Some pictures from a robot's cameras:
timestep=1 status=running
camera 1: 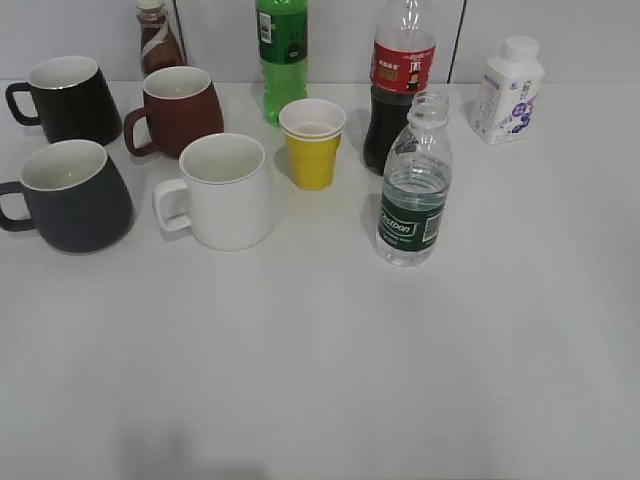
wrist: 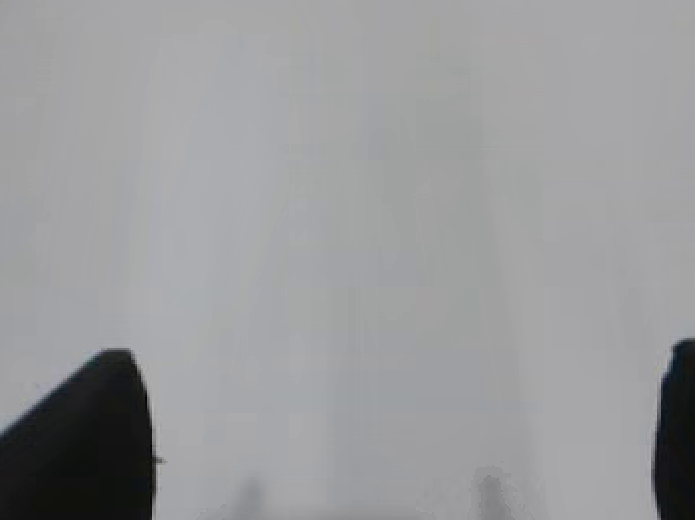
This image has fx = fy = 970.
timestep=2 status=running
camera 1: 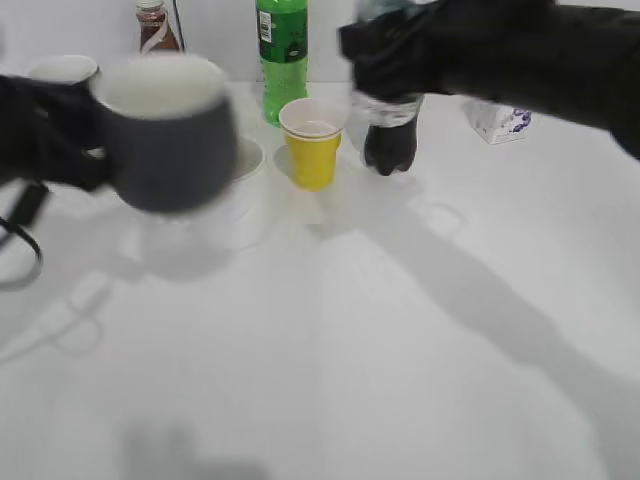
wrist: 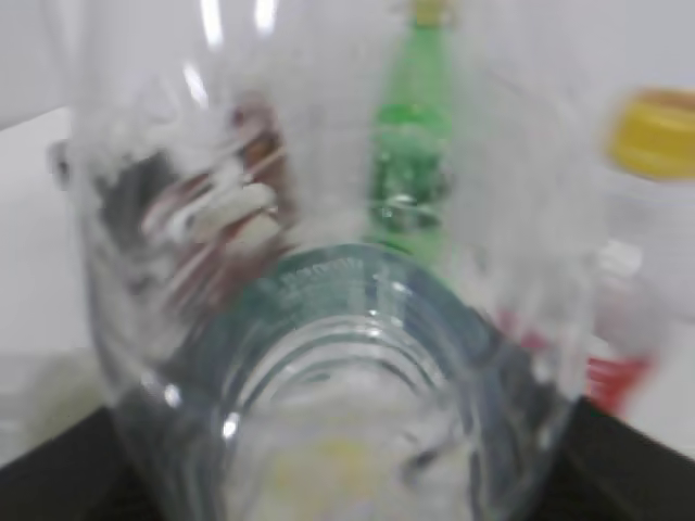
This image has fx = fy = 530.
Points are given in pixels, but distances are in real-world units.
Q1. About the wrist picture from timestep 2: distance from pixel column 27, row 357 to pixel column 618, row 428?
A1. The distance is about 36.8 centimetres.

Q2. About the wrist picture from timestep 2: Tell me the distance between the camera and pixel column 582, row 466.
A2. It's about 6.5 centimetres away.

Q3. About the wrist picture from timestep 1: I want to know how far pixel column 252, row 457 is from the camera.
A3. Estimated at 29.8 centimetres.

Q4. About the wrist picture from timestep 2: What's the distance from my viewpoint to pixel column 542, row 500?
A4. Roughly 6.5 centimetres.

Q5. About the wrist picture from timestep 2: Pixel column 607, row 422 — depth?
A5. About 7.7 centimetres from the camera.

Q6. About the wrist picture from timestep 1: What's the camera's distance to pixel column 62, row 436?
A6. 9.8 centimetres or so.

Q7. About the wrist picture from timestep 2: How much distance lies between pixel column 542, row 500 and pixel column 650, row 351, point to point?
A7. Straight line: 35.2 centimetres.

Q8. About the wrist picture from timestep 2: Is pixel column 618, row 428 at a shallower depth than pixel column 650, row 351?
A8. yes

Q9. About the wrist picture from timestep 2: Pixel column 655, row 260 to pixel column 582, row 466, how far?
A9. ~37.1 centimetres

